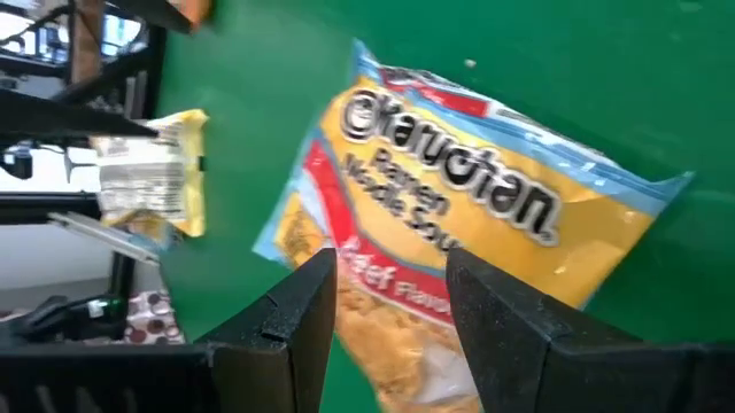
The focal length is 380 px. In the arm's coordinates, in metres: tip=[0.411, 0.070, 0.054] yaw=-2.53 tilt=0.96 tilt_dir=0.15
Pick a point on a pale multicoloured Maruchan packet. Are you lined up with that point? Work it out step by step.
Pale multicoloured Maruchan packet: pixel (482, 218)
Spot straight below the gripper: (494, 259)
Error right in the picture ≈ 0.006 m, after correcting for the viewing angle (in raw pixels, the point is left of the landing spot)
Error up in the picture ≈ 0.015 m
Picture right, in the arm's axes = (cos(yaw), sin(yaw)) = (cos(-2.53), sin(-2.53)) = (-0.819, -0.574)
Picture up, in the arm's axes = (-sin(yaw), cos(yaw)) = (0.574, -0.819)
Move = error right × picture right + error up × picture up = 0.006 × (-0.819, -0.574) + 0.015 × (0.574, -0.819) = (0.004, -0.016) m
Target = tip + move = (0.411, 0.070) + (0.004, -0.016) = (0.415, 0.054) m
Length of the move = √(0.004² + (-0.016)²) = 0.016 m
Lined up (within 0.02 m)? 0.016 < 0.02, so yes
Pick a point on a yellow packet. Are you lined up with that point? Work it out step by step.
Yellow packet: pixel (155, 172)
Spot straight below the gripper: (494, 259)
Error right in the picture ≈ -0.307 m
Error up in the picture ≈ 0.054 m
Picture right, in the arm's axes = (cos(yaw), sin(yaw)) = (cos(-2.53), sin(-2.53)) = (-0.819, -0.574)
Picture up, in the arm's axes = (-sin(yaw), cos(yaw)) = (0.574, -0.819)
Move = error right × picture right + error up × picture up = -0.307 × (-0.819, -0.574) + 0.054 × (0.574, -0.819) = (0.282, 0.132) m
Target = tip + move = (0.411, 0.070) + (0.282, 0.132) = (0.693, 0.202) m
Length of the move = √(0.282² + 0.132²) = 0.311 m
Lined up (within 0.02 m)? 0.311 ≥ 0.02, so no
